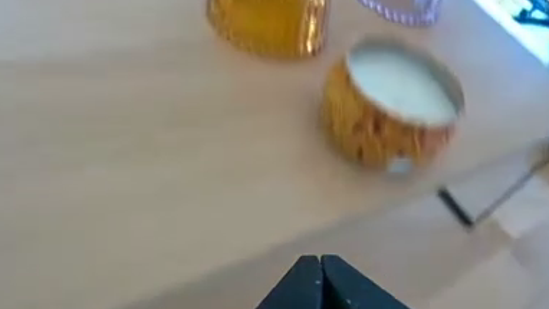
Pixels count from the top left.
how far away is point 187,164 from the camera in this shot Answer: The camera is 18.6cm from point 187,164.
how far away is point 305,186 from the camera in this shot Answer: The camera is 19.7cm from point 305,186.
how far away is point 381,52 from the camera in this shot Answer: The camera is 22.3cm from point 381,52.
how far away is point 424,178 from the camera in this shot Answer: The camera is 22.1cm from point 424,178.
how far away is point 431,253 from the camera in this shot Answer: The camera is 38.6cm from point 431,253.
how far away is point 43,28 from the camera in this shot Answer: The camera is 21.2cm from point 43,28.
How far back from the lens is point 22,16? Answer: That's 21.3cm.
